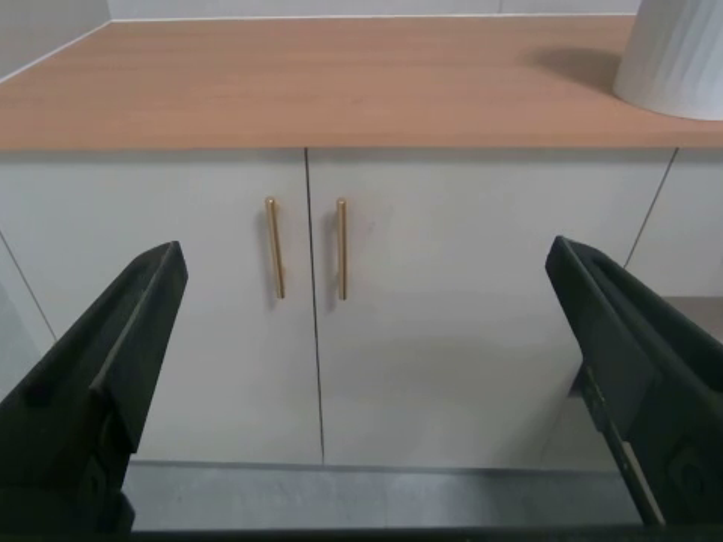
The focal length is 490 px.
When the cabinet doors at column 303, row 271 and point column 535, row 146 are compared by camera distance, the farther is the cabinet doors at column 303, row 271.
